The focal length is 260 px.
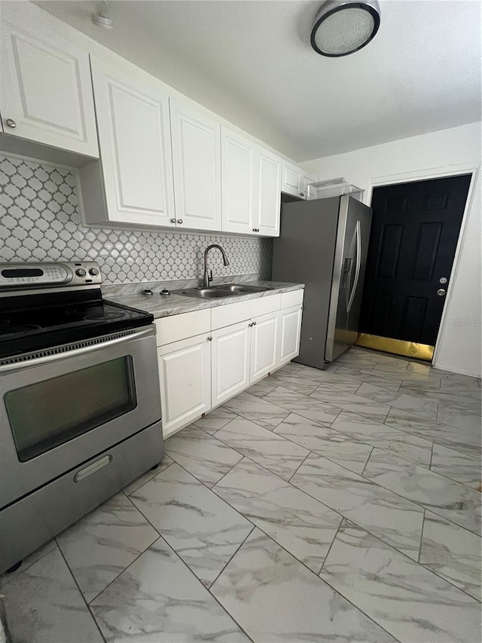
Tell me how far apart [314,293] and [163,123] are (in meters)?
1.96

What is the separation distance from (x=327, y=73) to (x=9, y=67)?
182cm

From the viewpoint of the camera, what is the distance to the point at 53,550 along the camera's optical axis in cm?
111

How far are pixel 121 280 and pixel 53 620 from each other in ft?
5.45

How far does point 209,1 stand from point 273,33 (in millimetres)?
388

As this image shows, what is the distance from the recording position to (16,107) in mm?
1093

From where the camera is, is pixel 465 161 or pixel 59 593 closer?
pixel 59 593

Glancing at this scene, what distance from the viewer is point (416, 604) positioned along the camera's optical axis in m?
0.95

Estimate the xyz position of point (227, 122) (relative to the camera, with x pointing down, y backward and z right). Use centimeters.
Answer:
(-186, -241, -12)

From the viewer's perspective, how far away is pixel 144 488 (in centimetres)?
141

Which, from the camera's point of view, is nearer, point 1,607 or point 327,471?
point 1,607

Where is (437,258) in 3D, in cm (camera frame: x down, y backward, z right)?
(-70, -290, 220)

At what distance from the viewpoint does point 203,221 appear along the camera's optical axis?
1.96 m

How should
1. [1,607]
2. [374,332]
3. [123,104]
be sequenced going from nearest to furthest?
[1,607] < [123,104] < [374,332]

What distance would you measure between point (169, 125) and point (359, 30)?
1153 mm

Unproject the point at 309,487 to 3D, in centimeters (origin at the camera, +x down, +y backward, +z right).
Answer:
(92, -143, 38)

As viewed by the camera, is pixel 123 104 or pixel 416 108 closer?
pixel 123 104

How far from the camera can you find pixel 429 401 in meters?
2.30

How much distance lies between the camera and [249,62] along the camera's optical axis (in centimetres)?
164

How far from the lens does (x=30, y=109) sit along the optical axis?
1.13 metres

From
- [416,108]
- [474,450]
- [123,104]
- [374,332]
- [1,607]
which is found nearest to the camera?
[1,607]

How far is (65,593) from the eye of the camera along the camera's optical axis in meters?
0.96

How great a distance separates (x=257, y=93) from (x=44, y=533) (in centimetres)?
294
